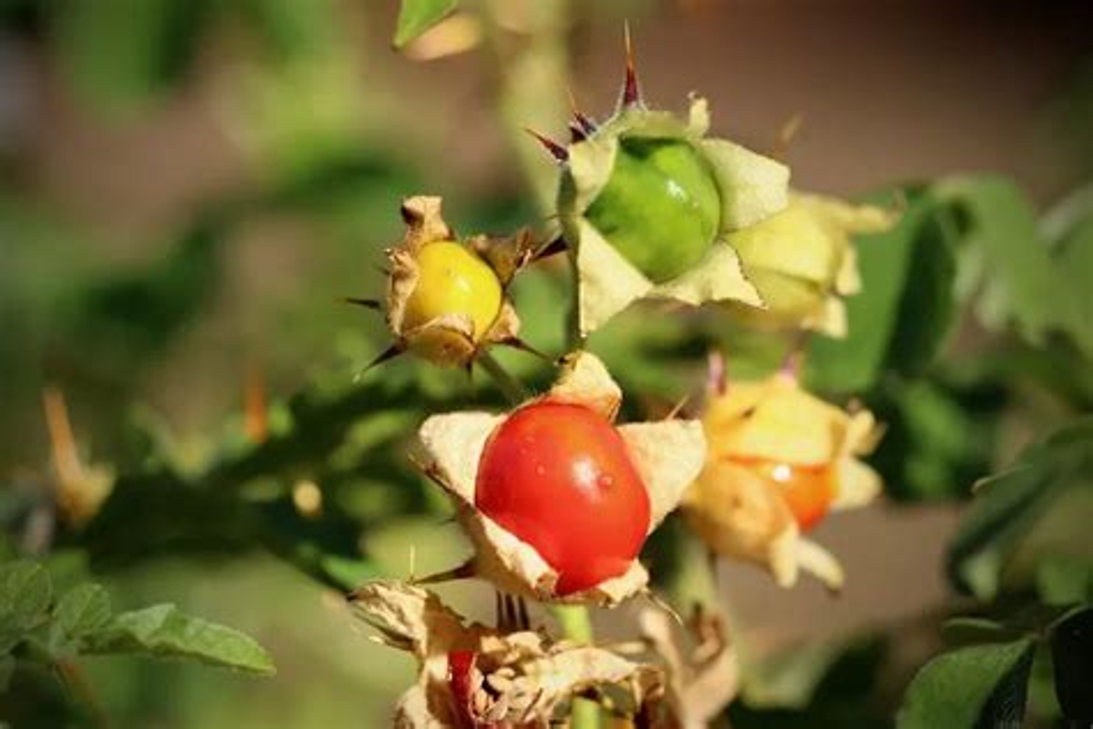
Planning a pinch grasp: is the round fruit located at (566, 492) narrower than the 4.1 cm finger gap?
Yes

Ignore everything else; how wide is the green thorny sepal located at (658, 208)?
It measures about 2.2 cm.

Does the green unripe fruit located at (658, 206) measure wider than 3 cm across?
No

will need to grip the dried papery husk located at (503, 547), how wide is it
2.4 cm, roughly.

